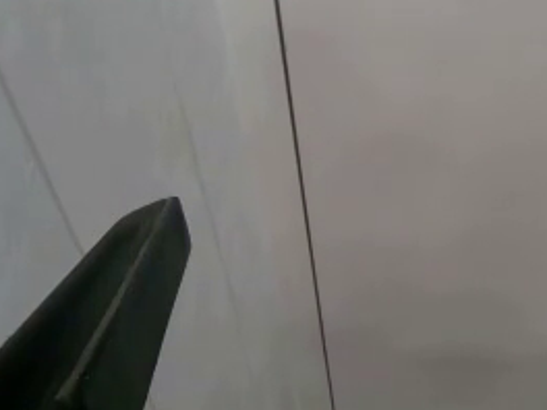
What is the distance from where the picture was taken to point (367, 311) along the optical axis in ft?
1.875

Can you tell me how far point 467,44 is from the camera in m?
0.409

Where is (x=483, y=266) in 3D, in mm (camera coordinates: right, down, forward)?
(169, 49, 522)

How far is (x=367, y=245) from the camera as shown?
0.525 meters

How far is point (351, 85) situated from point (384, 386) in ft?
1.051

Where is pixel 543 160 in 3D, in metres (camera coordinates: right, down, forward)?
(0.190, -0.032, 0.451)

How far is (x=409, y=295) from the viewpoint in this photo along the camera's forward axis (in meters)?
0.553

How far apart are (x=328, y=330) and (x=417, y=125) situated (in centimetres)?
22.4

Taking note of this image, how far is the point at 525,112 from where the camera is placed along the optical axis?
1.413ft

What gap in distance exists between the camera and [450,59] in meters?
0.416

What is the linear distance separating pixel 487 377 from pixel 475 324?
81 millimetres

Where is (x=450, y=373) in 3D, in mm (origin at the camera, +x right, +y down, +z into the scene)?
(167, 160, 611)

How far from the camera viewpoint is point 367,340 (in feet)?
1.950

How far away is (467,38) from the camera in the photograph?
407 millimetres

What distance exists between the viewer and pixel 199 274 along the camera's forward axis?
1.377ft
